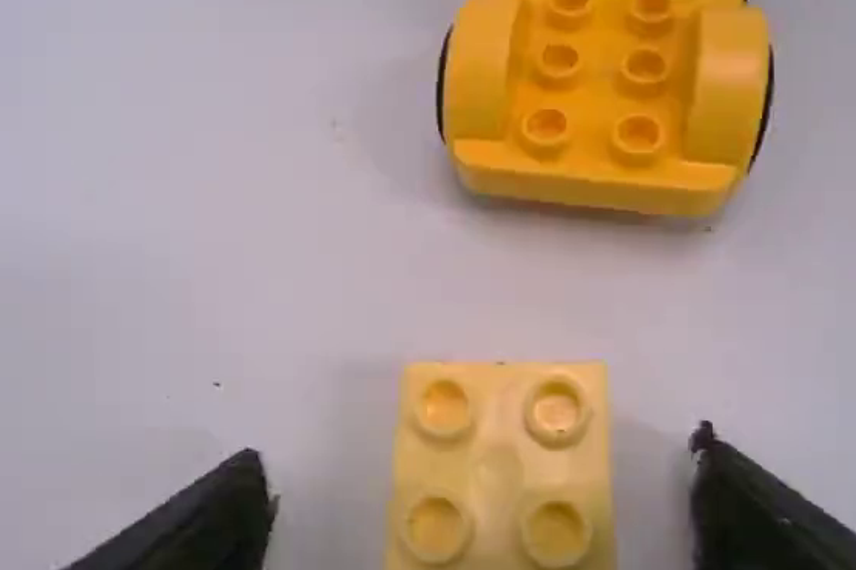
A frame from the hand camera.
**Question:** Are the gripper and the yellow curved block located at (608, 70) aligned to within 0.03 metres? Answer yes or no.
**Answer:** no

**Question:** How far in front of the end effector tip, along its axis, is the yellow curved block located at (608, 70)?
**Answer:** about 4.9 centimetres

